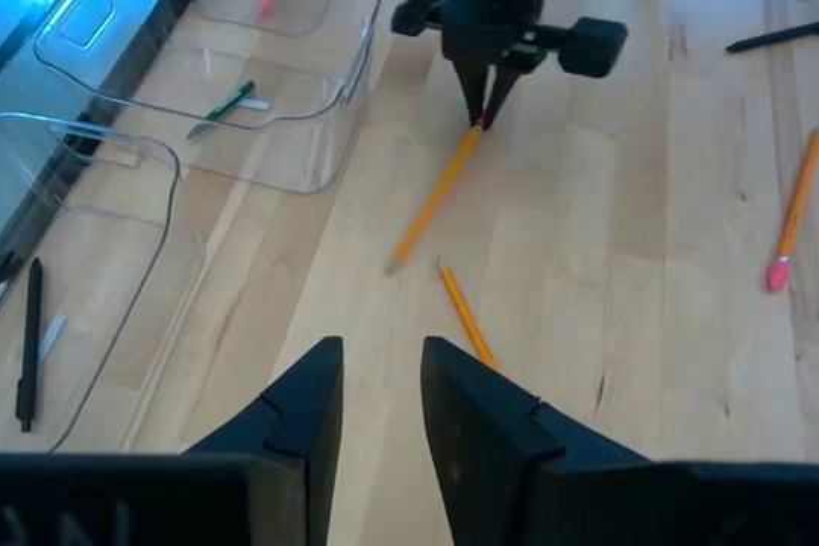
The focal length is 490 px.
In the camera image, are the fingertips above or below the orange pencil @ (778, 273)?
Below.
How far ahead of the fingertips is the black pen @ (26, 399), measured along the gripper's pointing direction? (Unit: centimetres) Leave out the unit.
21.2
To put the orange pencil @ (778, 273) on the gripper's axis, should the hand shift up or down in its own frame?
down
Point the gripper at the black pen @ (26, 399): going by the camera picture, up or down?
down
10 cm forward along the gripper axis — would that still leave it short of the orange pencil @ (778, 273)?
Yes.
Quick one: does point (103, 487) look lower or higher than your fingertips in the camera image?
Lower.
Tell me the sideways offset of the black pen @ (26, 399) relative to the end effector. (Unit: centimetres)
24.4 left
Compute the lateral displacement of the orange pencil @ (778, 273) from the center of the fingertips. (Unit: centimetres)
34.2 right
